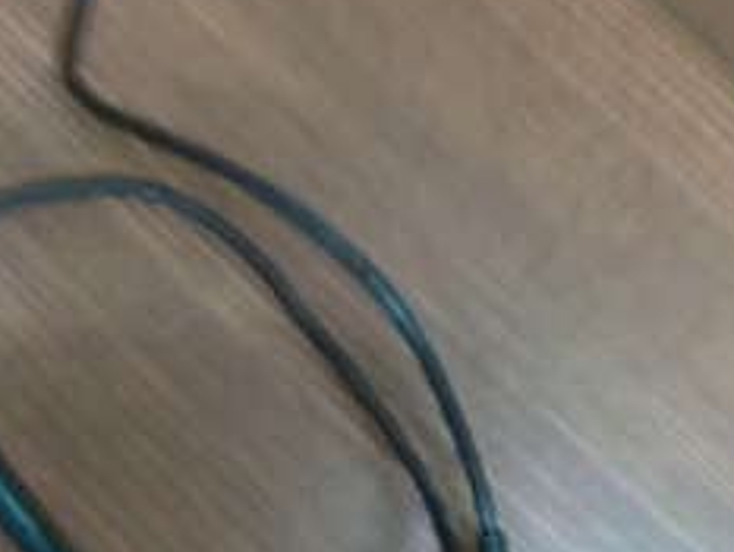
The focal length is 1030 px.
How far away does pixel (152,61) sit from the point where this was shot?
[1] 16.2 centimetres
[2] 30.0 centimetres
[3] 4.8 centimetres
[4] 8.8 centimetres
[2]
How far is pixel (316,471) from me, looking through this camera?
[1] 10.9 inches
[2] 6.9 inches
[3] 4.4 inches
[1]
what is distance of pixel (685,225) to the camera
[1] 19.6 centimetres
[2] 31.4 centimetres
[2]
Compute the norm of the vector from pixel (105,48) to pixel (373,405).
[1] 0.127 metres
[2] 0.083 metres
[1]
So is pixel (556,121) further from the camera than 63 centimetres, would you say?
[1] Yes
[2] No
[2]
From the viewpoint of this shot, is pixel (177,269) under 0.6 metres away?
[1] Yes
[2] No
[1]
